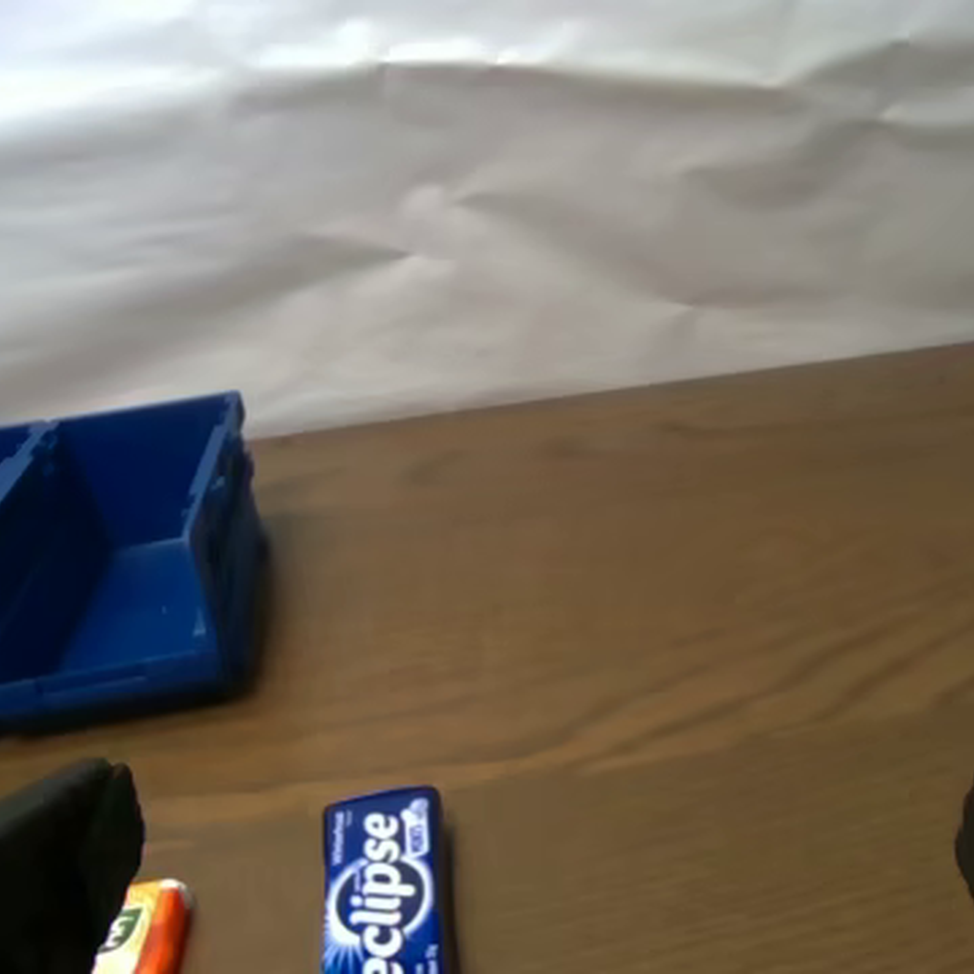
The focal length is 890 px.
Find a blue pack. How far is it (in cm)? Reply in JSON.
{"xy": [385, 864], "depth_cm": 27.2}
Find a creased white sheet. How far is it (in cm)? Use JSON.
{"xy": [355, 206], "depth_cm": 53.6}
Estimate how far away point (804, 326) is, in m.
0.638
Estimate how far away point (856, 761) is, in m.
0.322
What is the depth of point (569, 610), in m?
0.415
